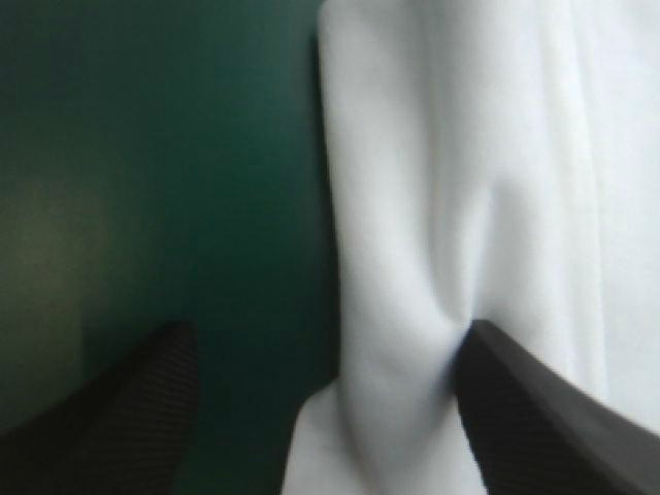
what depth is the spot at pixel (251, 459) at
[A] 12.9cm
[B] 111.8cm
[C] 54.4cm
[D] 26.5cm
A

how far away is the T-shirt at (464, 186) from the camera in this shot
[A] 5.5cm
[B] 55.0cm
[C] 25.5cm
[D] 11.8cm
D

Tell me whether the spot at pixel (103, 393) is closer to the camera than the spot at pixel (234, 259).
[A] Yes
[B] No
A

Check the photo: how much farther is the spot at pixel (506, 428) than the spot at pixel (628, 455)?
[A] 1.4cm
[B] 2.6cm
B

